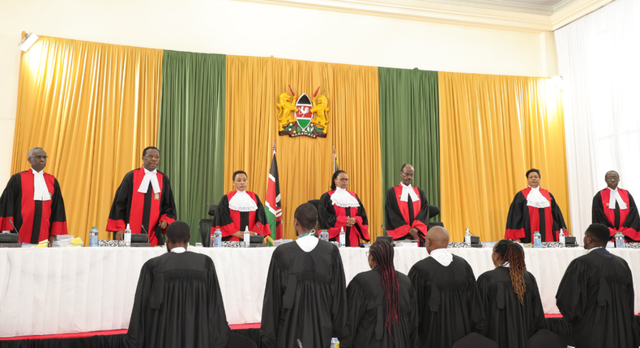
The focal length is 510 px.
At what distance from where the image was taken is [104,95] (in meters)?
9.20

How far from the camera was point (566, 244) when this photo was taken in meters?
7.28

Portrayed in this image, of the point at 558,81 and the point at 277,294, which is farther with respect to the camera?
the point at 558,81

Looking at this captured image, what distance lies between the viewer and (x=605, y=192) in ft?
29.6

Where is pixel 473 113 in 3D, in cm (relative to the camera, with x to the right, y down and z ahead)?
(341, -134, 1127)

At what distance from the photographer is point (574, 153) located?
11367 millimetres

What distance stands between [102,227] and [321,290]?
629 cm

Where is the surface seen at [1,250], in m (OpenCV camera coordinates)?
(-3.04, 0.73, 4.84)

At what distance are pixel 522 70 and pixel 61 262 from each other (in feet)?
34.9

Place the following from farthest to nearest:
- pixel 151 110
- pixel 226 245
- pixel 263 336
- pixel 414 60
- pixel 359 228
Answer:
pixel 414 60 → pixel 151 110 → pixel 359 228 → pixel 226 245 → pixel 263 336

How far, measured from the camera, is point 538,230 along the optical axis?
8953 mm

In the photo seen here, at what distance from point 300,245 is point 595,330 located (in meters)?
3.29

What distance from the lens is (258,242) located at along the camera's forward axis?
20.2ft

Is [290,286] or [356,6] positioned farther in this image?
[356,6]

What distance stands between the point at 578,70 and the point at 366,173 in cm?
541

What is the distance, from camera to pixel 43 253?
5.01m

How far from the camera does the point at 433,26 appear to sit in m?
11.5

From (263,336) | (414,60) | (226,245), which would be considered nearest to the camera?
(263,336)

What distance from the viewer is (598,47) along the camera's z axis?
35.8 feet

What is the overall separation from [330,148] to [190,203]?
9.69 feet

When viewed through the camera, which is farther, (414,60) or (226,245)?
(414,60)

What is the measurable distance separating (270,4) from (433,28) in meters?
3.74

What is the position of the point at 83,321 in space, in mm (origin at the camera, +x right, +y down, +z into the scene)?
(-2372, 1480, 5082)
